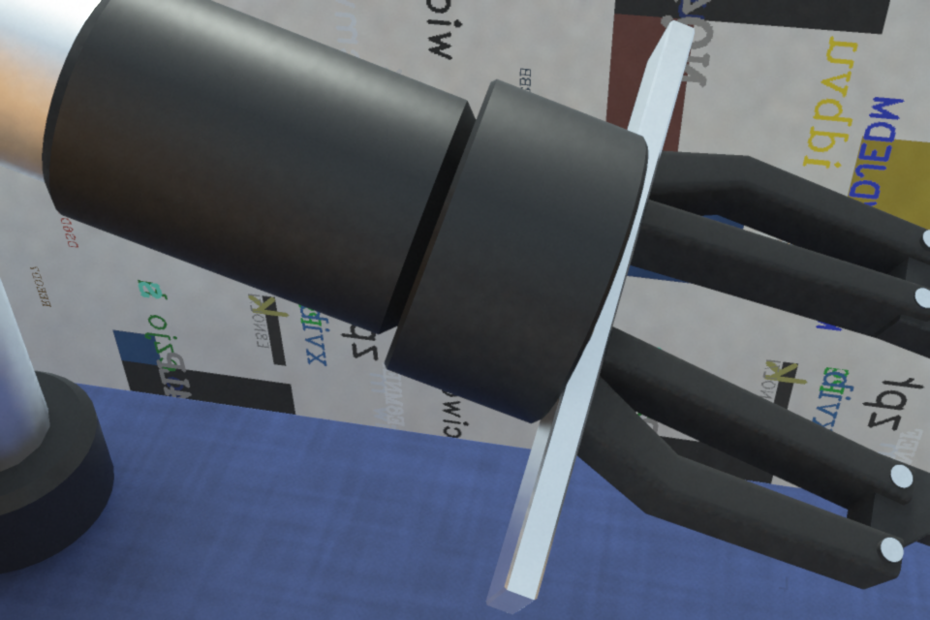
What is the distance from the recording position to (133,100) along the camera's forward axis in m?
0.197

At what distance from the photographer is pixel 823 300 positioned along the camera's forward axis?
0.234 metres

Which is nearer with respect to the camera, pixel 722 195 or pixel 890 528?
pixel 890 528

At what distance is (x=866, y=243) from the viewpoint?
239mm

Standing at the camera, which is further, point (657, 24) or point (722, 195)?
point (657, 24)

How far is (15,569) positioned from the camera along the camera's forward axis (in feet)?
1.191

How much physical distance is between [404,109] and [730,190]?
2.98 inches

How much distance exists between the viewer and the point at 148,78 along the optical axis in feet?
0.647

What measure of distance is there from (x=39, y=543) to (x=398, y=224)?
22.5 centimetres

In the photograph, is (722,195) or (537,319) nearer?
(537,319)

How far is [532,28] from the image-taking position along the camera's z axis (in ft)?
1.785

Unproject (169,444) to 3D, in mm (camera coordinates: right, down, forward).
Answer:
(-110, 50, 411)

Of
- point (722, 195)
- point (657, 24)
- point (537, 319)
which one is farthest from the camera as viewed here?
point (657, 24)

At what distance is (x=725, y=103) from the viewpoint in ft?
1.798

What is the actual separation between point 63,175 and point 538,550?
4.31 inches

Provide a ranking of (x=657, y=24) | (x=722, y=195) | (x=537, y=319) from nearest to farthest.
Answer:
(x=537, y=319) < (x=722, y=195) < (x=657, y=24)

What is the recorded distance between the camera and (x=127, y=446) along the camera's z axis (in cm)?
41.1

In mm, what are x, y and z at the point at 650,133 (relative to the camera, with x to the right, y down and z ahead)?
(39, -38, 235)

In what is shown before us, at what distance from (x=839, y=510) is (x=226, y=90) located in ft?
0.900

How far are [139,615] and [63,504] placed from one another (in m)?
0.044

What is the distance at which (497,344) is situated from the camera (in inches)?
7.89

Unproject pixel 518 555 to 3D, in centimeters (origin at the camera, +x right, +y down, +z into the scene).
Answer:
(0.9, 4.3, 19.2)
